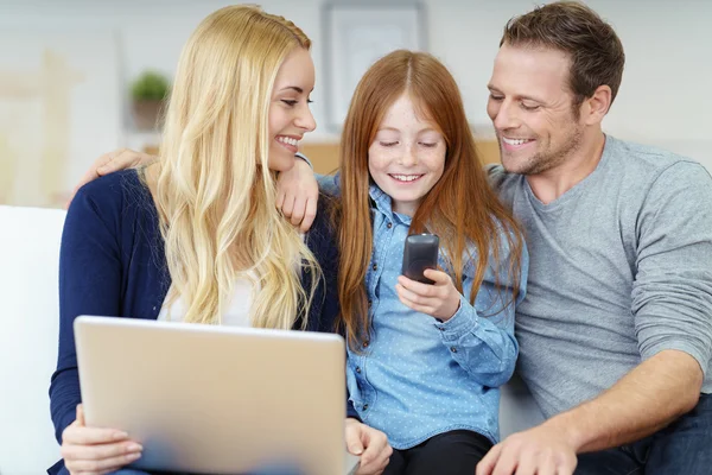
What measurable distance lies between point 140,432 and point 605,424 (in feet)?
2.55

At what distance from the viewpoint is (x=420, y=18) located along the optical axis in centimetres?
391

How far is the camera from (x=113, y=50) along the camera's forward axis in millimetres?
3949

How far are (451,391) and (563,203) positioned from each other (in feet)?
1.53

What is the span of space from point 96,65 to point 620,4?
2.35 m

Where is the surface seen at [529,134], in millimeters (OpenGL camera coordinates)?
(382, 225, -1901)

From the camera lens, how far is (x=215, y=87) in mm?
1671

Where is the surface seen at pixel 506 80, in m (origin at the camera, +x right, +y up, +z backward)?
(0.33, 0.35, -1.92)

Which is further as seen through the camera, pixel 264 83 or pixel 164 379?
pixel 264 83

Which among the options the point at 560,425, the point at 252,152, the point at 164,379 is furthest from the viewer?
the point at 252,152

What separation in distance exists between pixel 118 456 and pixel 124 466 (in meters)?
0.04

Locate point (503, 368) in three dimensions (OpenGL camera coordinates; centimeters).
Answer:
(29, -26, -172)

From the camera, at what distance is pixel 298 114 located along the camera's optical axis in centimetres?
174

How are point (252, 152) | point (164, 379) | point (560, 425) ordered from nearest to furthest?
point (164, 379) → point (560, 425) → point (252, 152)

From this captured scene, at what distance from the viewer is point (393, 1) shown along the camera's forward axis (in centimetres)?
390

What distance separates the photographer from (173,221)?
168 cm

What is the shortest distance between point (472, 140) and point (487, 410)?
1.88 ft

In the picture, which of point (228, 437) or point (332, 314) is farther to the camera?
point (332, 314)

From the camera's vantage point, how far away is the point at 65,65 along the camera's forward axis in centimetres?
392

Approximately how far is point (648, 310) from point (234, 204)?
2.71 ft

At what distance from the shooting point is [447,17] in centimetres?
388

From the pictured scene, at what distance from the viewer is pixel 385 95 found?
1.79 m

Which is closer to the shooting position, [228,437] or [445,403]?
[228,437]
